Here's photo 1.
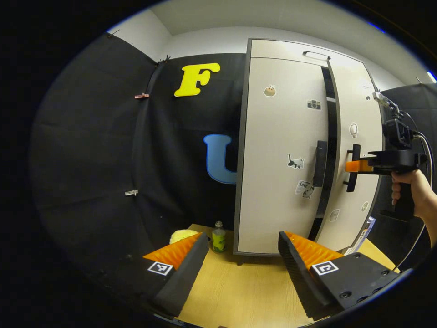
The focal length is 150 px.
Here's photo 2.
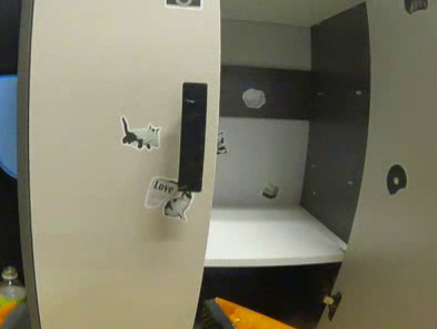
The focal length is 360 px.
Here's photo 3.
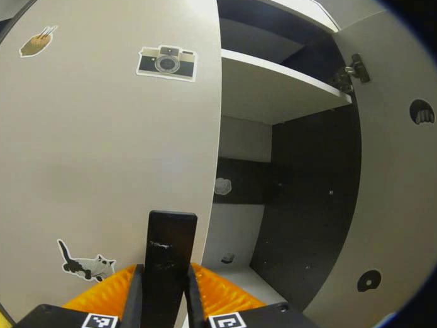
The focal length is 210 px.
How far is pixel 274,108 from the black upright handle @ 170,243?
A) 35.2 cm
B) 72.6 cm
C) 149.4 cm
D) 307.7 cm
A

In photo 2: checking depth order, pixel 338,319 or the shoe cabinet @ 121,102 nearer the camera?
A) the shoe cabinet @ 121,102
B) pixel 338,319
A

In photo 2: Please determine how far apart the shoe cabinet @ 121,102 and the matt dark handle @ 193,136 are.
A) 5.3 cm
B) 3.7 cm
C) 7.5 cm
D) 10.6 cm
D

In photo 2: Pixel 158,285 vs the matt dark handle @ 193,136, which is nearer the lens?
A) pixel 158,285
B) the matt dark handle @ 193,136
B

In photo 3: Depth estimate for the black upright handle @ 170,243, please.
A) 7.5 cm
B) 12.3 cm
B

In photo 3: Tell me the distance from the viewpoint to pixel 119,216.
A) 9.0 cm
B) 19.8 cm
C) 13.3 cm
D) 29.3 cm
C

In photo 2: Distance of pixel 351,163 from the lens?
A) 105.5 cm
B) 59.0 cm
B

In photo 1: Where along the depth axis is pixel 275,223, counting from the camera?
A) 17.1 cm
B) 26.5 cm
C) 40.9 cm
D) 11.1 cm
C

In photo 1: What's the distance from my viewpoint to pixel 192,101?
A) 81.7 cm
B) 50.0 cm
A

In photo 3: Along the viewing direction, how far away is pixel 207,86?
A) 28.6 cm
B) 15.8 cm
B

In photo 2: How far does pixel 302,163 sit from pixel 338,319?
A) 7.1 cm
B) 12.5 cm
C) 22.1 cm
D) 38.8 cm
D

